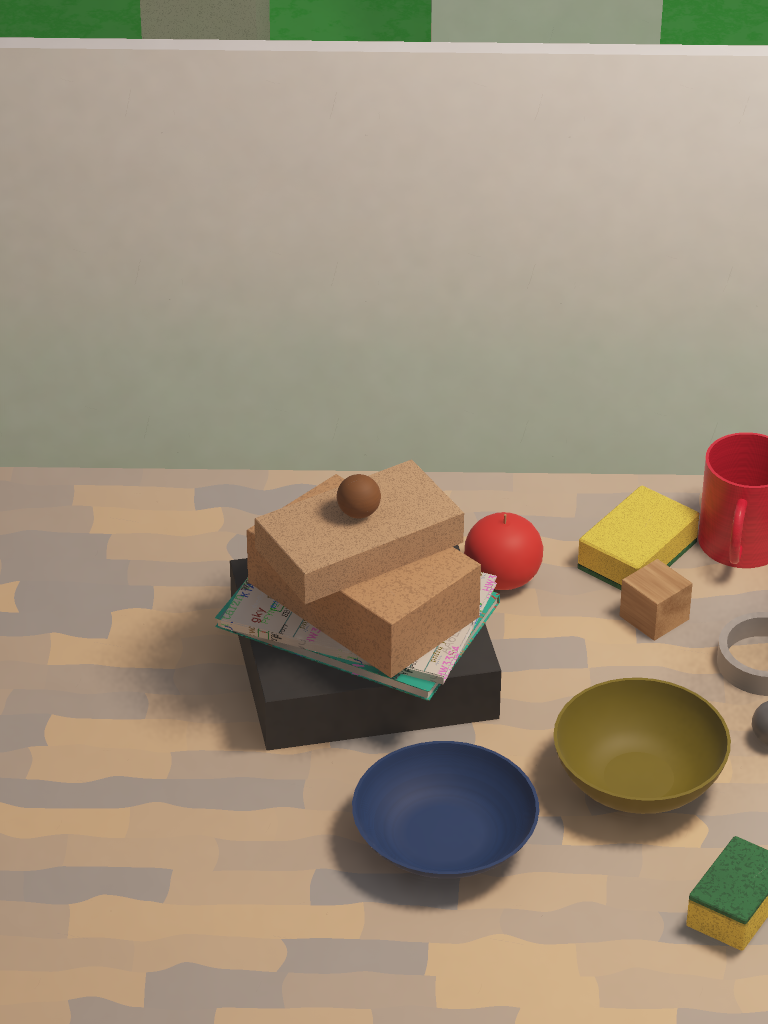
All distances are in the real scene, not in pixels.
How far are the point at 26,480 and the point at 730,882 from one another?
2.903 feet

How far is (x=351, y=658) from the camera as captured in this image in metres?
2.706

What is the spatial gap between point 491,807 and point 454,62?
2.512ft

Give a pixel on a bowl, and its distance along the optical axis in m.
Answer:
(641,744), 2.724 m

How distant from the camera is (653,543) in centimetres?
289.2

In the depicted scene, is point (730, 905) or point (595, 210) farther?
point (595, 210)

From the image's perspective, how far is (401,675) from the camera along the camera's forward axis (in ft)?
8.838

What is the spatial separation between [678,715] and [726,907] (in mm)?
248

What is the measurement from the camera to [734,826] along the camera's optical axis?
265.2cm

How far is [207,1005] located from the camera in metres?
2.488

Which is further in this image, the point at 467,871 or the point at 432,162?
the point at 432,162

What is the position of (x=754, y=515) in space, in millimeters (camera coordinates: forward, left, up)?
(2881, -358, -3)

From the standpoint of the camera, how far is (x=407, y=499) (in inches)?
106.76

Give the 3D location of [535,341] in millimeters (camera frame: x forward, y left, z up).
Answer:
(3166, -161, 181)

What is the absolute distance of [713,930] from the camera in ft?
8.337

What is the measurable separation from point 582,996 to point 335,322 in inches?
36.15

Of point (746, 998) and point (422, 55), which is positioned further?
point (422, 55)

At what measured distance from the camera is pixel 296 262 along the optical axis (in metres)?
3.105
